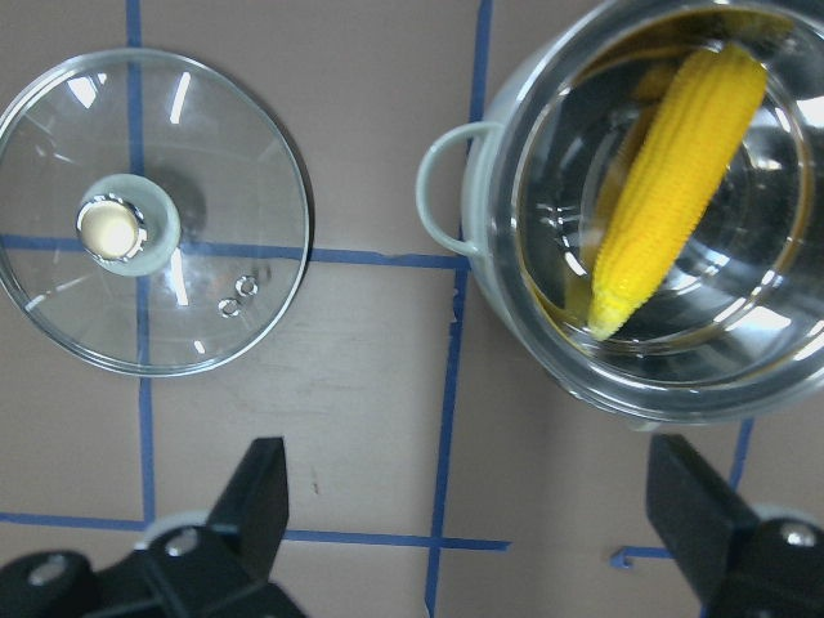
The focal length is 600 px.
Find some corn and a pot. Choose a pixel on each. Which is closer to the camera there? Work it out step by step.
Corn: pixel (713, 97), depth ≈ 33.4 cm
Pot: pixel (725, 346), depth ≈ 37.2 cm
Compare the depths: 33.4 < 37.2
Answer: corn
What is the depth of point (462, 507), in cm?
47.8
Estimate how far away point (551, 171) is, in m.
0.403
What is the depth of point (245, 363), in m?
0.460
